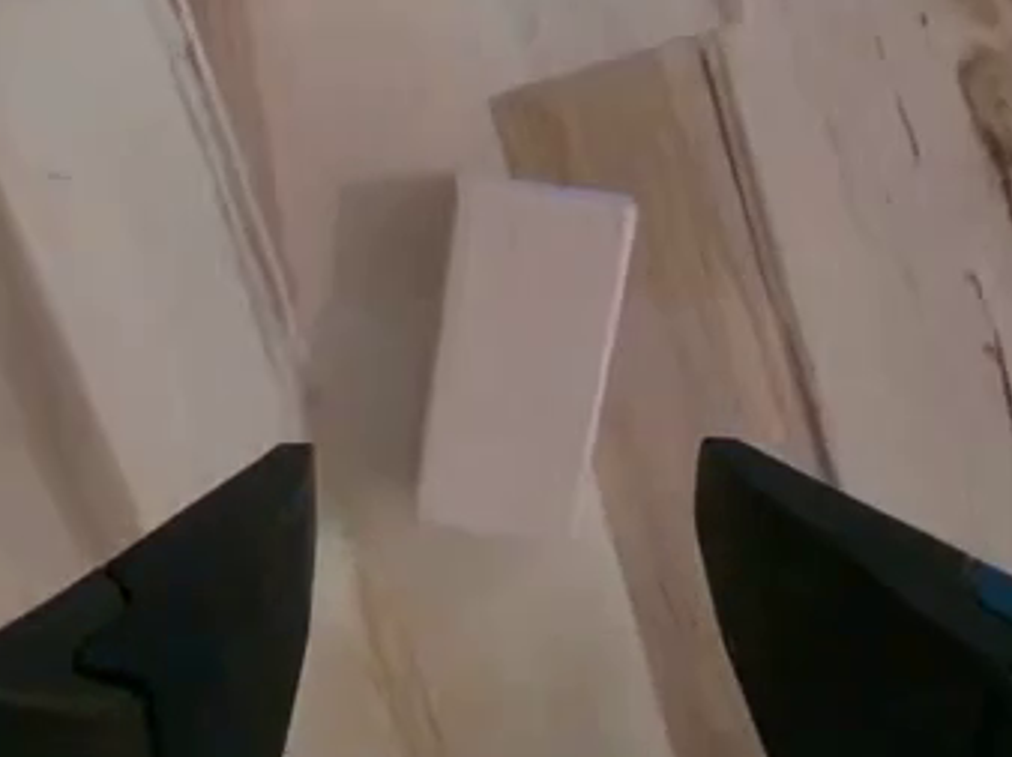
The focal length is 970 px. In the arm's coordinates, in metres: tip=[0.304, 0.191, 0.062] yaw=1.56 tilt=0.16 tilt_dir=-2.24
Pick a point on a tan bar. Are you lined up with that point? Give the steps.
Tan bar: pixel (516, 354)
Where the gripper would land: (533, 322)
Error right in the picture ≈ -0.003 m
Error up in the picture ≈ -0.006 m
Picture right, in the arm's axes = (cos(yaw), sin(yaw)) = (cos(1.56), sin(1.56)) = (0.011, 1.000)
Picture up, in the arm's axes = (-sin(yaw), cos(yaw)) = (-1.000, 0.011)
Move = error right * picture right + error up * picture up = -0.003 * (0.011, 1.000) + (-0.006) * (-1.000, 0.011) = (0.006, -0.003) m
Goal = tip + move = (0.304, 0.191) + (0.006, -0.003) = (0.310, 0.188) m
Length of the move = sqrt(0.006^2 + (-0.003)^2) = 0.007 m
Lined up (within 0.02 m)? 0.007 < 0.02, so yes
